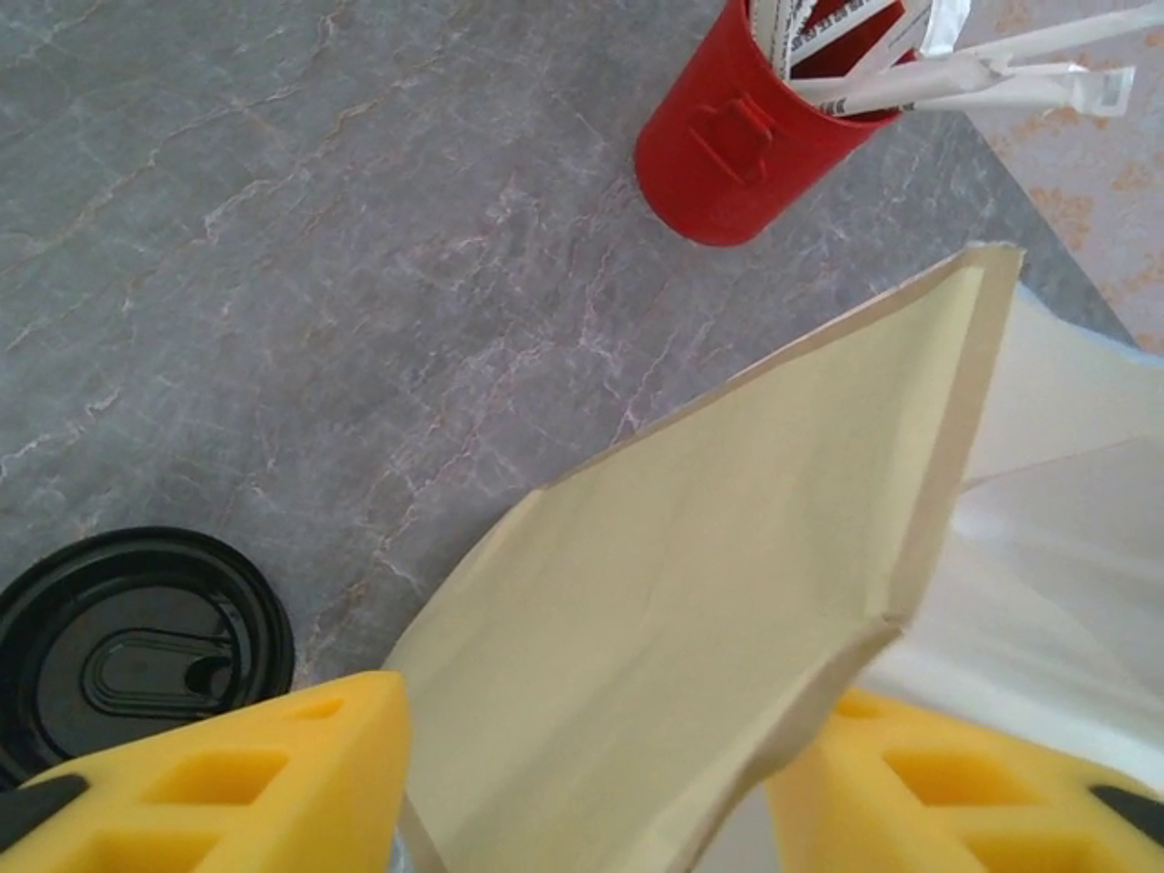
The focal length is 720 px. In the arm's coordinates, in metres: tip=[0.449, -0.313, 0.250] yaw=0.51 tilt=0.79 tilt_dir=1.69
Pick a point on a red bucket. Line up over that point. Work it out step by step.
Red bucket: pixel (733, 146)
Where the gripper would land: (398, 657)
Error right in the image: about 0.133 m
Error up in the image: about 0.226 m
Image right, in the arm's axes = (cos(yaw), sin(yaw)) = (cos(0.51), sin(0.51)) = (0.873, 0.488)
Image up, in the arm's axes = (-sin(yaw), cos(yaw)) = (-0.488, 0.873)
Move = error right * image right + error up * image up = 0.133 * (0.873, 0.488) + 0.226 * (-0.488, 0.873) = (0.006, 0.262) m
Target = tip + move = (0.449, -0.313) + (0.006, 0.262) = (0.455, -0.051) m
Distance to move = sqrt(0.006^2 + 0.262^2) = 0.262 m
Lined up before the move (within 0.02 m)? 0.262 >= 0.02, so no
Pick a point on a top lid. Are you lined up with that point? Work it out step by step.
Top lid: pixel (142, 632)
Where the gripper would land: (398, 657)
Error right in the image: about -0.089 m
Error up in the image: about 0.009 m
Image right, in the arm's axes = (cos(yaw), sin(yaw)) = (cos(0.51), sin(0.51)) = (0.873, 0.488)
Image up, in the arm's axes = (-sin(yaw), cos(yaw)) = (-0.488, 0.873)
Move = error right * image right + error up * image up = -0.089 * (0.873, 0.488) + 0.009 * (-0.488, 0.873) = (-0.082, -0.036) m
Target = tip + move = (0.449, -0.313) + (-0.082, -0.036) = (0.367, -0.349) m
Distance to move = sqrt((-0.082)^2 + (-0.036)^2) = 0.090 m
Lined up (within 0.02 m)? 0.090 >= 0.02, so no
